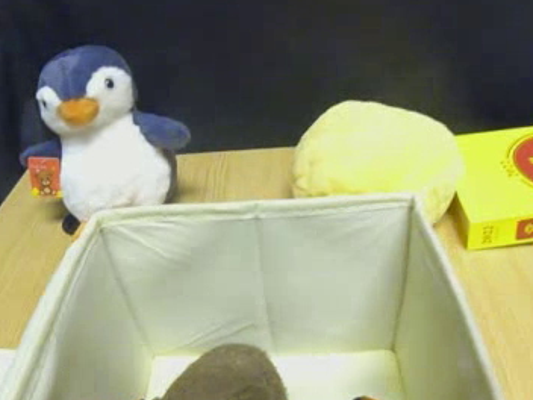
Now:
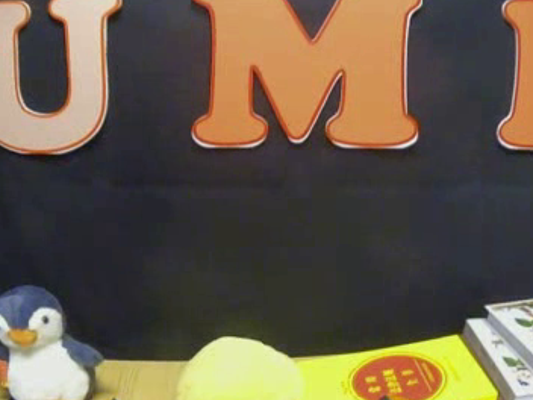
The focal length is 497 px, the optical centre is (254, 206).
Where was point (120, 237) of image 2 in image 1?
[199, 4]
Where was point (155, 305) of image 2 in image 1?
[246, 88]
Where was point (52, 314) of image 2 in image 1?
[118, 76]
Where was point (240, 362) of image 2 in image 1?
[376, 128]
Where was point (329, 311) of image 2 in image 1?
[460, 92]
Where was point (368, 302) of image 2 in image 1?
[505, 83]
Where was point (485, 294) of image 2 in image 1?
out of view
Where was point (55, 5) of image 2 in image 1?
out of view
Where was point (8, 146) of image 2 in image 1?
out of view
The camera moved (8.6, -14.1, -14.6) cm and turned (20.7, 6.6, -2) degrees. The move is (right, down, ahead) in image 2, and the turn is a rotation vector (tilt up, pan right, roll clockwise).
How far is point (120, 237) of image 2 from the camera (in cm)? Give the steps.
Same point in image 1: (199, 4)
Lens distortion: too large to triangulate
Depth by eye ≈ 83.4 cm
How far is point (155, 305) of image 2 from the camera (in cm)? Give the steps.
Same point in image 1: (246, 88)
Lens distortion: too large to triangulate
Depth by eye ≈ 86.2 cm
